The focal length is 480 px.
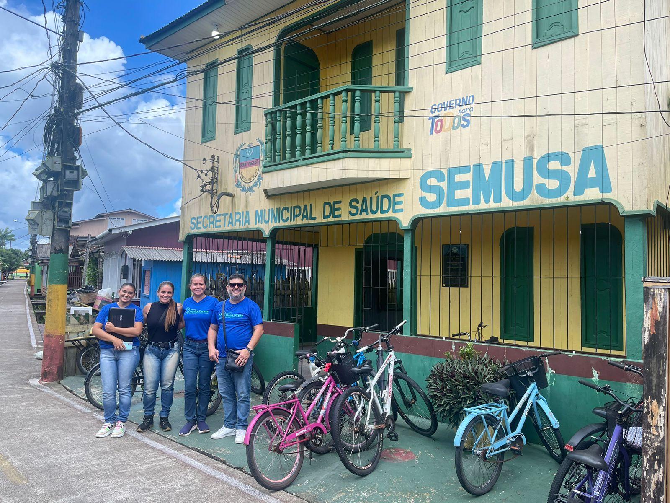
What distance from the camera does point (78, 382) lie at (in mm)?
8445

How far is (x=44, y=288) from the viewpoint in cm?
4003

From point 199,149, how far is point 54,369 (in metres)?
5.22

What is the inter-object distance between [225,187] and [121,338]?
4734 mm

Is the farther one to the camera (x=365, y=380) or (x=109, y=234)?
(x=109, y=234)

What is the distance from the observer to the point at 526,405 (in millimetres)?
4629

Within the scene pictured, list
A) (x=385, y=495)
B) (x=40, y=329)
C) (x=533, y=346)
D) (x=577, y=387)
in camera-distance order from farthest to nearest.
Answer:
(x=40, y=329)
(x=533, y=346)
(x=577, y=387)
(x=385, y=495)

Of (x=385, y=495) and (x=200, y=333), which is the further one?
(x=200, y=333)

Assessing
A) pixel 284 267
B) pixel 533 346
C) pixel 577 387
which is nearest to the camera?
pixel 577 387

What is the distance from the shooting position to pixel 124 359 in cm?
575

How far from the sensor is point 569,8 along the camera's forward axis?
5758 millimetres

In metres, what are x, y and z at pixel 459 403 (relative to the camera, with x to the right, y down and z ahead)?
(1.33, 1.62, 5.11)

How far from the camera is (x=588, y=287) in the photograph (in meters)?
7.09

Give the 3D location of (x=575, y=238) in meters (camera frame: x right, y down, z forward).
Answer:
(3.62, -0.19, 7.20)

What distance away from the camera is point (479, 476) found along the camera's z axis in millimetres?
4305

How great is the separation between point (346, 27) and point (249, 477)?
8415mm

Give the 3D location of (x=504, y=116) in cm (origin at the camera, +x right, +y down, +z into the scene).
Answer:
(218, -174, 614)

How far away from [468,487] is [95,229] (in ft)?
136

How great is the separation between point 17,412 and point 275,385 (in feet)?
12.0

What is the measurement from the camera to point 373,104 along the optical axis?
7.05 meters

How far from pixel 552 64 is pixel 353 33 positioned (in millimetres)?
4955

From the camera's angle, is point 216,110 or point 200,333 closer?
point 200,333

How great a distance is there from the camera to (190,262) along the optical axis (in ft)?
35.5
